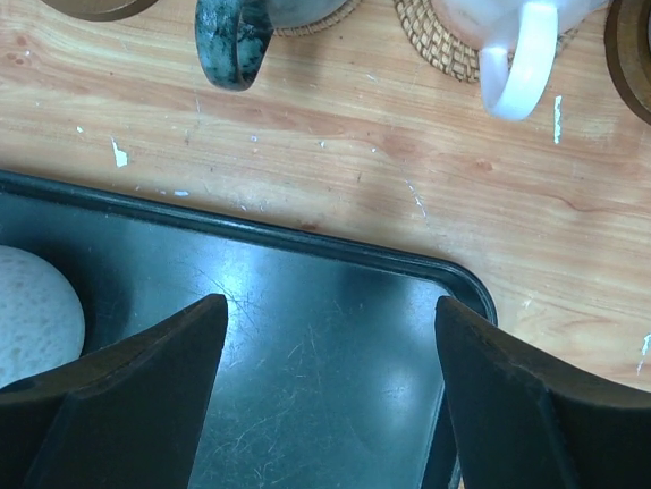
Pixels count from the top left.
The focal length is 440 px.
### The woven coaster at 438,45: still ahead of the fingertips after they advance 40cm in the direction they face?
no

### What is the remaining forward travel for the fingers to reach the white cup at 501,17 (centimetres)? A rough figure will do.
11cm

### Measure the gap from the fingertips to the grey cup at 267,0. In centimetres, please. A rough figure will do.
13cm

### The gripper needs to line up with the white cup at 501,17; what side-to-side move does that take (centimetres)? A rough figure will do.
7cm to the right

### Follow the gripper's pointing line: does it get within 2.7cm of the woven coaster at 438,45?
no

